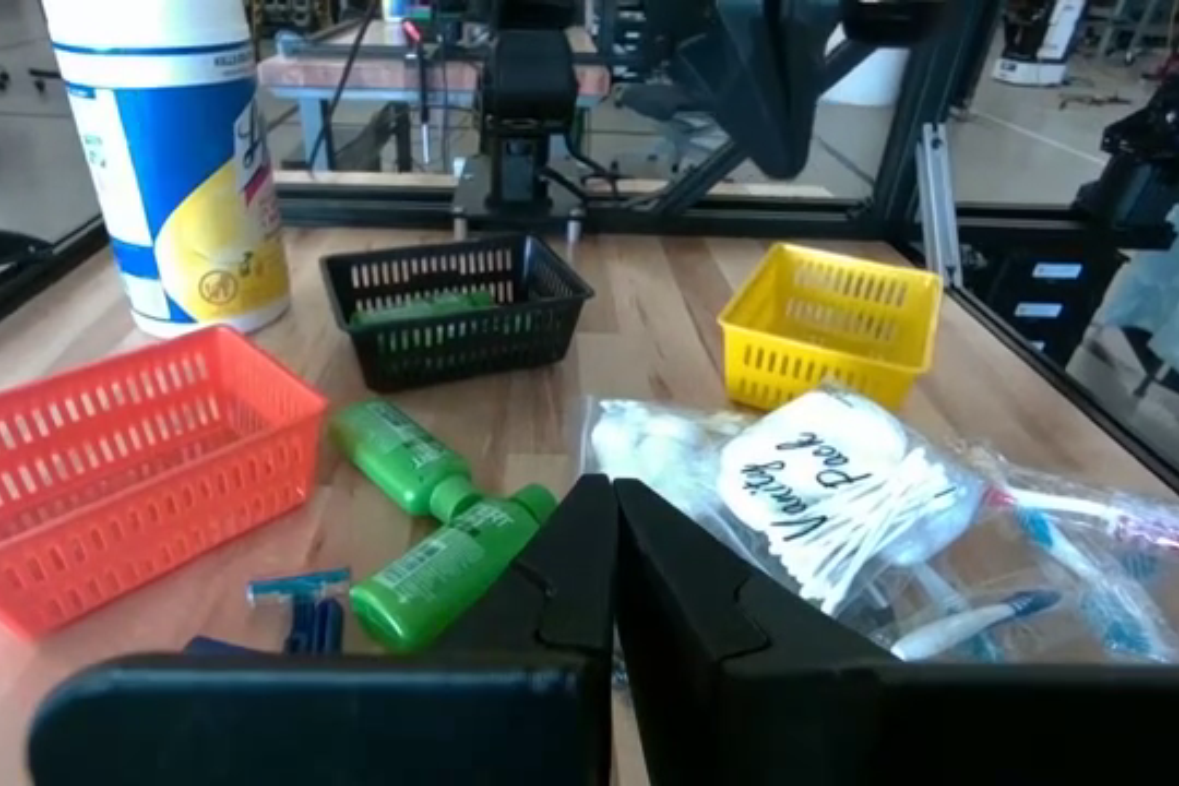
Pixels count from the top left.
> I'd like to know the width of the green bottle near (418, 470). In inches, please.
1.4 inches
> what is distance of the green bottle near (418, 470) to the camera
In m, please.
0.342 metres
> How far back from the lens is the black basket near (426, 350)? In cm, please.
43.1 centimetres
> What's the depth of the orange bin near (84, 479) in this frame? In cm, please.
35.7 centimetres
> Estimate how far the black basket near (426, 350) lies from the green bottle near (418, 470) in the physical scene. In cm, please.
11.0 centimetres
